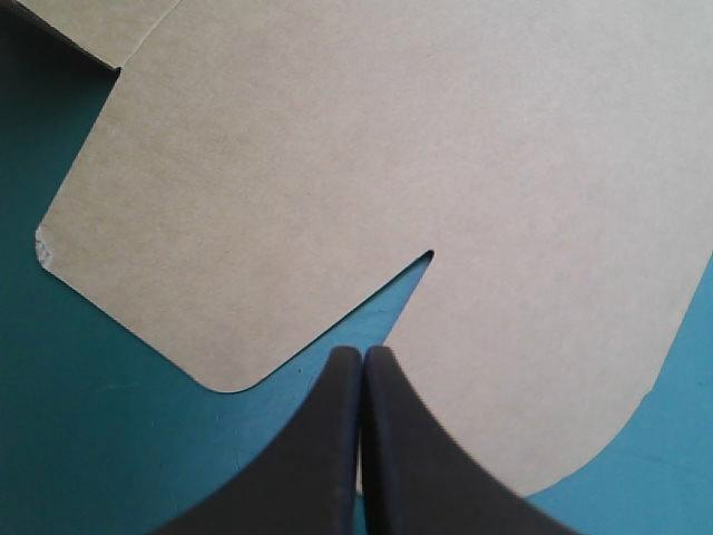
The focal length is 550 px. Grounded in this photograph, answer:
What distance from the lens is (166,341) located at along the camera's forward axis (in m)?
0.214

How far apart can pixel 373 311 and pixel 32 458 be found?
135 mm

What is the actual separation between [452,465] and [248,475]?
0.089 ft

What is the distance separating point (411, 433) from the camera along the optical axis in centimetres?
8.4

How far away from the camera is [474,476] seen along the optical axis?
2.87 inches

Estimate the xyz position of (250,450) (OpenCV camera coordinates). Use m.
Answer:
(-0.038, 0.076, 0.202)

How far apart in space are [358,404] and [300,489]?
29 millimetres

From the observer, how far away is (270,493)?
6.7 cm

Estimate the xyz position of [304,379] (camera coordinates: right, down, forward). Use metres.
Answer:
(-0.019, 0.053, 0.212)

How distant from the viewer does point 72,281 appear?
0.223 metres

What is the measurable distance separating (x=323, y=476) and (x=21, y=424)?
182 mm

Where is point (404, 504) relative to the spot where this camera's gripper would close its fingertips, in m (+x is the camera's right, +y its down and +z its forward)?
(0.004, -0.001, -0.057)

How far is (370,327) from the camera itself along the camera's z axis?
0.220 m

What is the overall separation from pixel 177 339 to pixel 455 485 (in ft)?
0.542

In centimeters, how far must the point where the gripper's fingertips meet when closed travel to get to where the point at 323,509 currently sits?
5.9

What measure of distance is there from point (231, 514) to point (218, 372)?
154 millimetres

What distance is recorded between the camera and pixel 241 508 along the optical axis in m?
0.063

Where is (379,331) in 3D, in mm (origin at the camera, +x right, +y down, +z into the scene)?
(10, 36, 219)

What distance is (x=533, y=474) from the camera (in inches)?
7.77

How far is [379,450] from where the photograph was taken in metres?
0.080
